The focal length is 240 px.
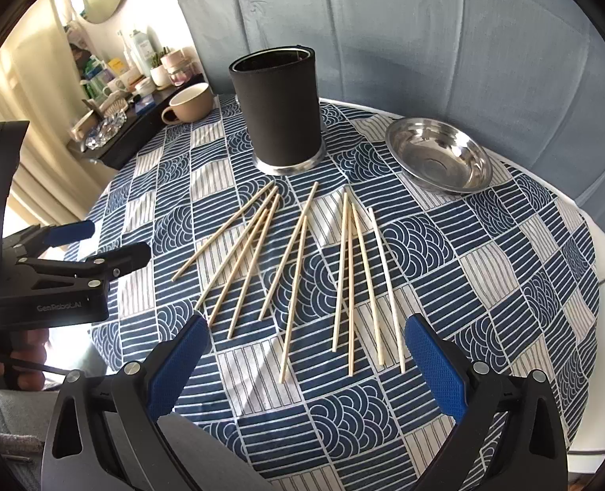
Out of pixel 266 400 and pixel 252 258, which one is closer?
pixel 266 400

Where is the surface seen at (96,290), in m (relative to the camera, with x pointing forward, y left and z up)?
(0.083, 0.097, -0.021)

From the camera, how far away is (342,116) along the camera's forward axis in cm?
40.2

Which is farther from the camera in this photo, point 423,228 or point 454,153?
point 454,153

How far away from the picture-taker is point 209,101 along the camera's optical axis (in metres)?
0.451

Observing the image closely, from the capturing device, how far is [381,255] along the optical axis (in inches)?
10.24

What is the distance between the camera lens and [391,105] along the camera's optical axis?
1.224 ft

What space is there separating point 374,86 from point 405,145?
136 millimetres

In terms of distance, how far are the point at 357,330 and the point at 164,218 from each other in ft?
1.017

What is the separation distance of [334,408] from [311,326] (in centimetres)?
8.8

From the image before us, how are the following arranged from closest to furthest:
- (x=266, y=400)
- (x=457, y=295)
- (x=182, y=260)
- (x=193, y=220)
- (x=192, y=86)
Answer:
(x=266, y=400) → (x=457, y=295) → (x=182, y=260) → (x=193, y=220) → (x=192, y=86)

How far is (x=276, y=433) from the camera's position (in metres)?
0.185

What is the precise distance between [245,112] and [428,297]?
0.314 m

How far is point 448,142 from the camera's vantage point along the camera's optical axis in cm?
31.7

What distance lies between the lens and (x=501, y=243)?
248mm

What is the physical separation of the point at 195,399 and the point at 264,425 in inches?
3.16

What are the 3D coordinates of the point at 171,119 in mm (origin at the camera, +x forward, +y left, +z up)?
(459, 310, 298)

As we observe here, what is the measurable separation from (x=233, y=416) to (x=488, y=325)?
29.2cm

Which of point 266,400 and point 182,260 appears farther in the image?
point 182,260

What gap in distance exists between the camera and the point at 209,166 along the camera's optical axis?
1.225ft

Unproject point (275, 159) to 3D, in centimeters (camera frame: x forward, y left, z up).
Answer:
(33.0, 3.8, 12.2)

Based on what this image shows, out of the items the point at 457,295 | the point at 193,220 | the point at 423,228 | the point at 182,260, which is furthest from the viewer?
the point at 193,220

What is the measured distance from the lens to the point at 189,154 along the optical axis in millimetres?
405
